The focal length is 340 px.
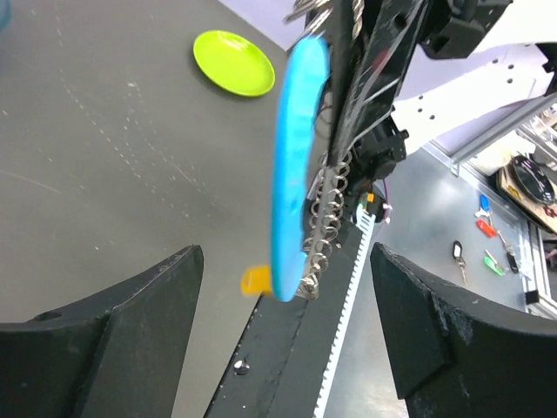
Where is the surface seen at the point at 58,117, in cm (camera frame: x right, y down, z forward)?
(-28.0, -11.4, 42.0)

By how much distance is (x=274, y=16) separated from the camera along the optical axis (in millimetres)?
716

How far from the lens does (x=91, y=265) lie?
0.363 m

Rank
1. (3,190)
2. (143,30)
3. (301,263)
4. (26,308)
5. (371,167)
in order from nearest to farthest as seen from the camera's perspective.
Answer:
(301,263) → (26,308) → (3,190) → (371,167) → (143,30)

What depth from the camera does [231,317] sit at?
40.6 centimetres

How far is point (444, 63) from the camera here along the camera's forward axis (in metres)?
0.704

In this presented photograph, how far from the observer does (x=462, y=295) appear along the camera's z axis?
9.0 cm

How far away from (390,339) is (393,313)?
11 millimetres

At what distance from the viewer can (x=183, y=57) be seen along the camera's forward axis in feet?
1.863

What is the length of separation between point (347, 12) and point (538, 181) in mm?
918

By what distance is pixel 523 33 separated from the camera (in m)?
0.336

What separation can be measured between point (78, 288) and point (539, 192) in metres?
1.001

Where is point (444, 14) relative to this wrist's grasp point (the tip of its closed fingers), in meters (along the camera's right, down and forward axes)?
(0.130, -0.177, 0.123)

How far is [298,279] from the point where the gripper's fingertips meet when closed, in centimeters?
1.8

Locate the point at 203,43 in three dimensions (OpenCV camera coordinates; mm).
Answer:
(-139, -291, 590)

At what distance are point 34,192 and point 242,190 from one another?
25.0 cm

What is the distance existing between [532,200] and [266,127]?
702 millimetres

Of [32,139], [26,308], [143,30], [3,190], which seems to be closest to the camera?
[26,308]

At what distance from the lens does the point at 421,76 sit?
738mm

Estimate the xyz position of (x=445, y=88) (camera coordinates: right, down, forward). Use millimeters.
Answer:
(221, -165, 459)

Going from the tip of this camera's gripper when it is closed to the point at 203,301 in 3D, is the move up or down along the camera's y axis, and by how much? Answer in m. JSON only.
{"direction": "down", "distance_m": 0.089}

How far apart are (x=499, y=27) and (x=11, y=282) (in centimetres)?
52.4

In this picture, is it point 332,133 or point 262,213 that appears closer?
point 332,133

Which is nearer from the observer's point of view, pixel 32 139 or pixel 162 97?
pixel 32 139

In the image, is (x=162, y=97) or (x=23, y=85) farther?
(x=162, y=97)

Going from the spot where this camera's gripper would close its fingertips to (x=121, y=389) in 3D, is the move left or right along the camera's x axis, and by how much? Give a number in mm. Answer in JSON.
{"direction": "left", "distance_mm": 38}

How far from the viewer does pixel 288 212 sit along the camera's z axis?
125 mm
